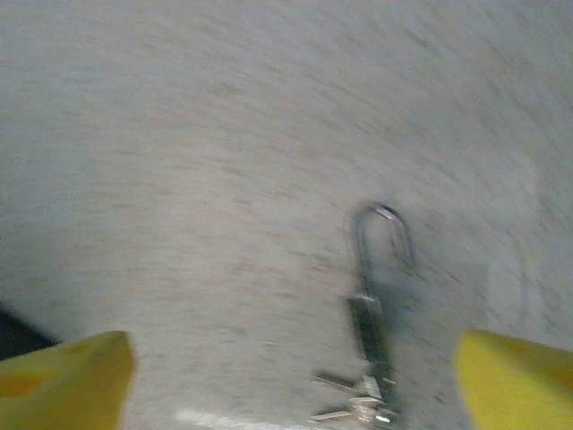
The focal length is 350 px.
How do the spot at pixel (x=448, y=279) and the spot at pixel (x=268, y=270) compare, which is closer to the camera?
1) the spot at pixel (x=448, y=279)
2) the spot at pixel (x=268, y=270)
1) the spot at pixel (x=448, y=279)

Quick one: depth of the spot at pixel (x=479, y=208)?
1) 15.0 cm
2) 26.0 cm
1) 15.0 cm

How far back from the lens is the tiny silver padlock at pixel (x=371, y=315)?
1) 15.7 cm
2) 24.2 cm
1) 15.7 cm

